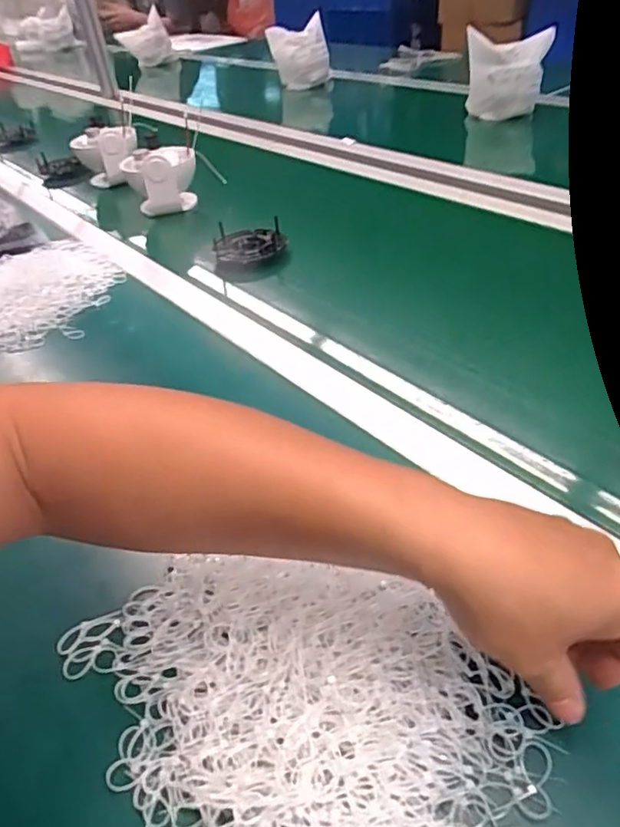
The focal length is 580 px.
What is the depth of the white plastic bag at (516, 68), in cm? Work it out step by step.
Endpoints: (472, 27), (472, 117)
Real size: about 17.6 cm
Size in pixels = 117 - 27 = 90 px
Distance = focal length * real size / size in pixels = 580 * 17.6 / 90 = 113.4 cm
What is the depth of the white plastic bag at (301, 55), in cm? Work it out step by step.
Endpoints: (277, 26), (300, 91)
Real size: about 18.4 cm
Size in pixels = sqrt((300 - 277)^2 + (91 - 26)^2) = 69 px
Distance = focal length * real size / size in pixels = 580 * 18.4 / 69 = 154.7 cm
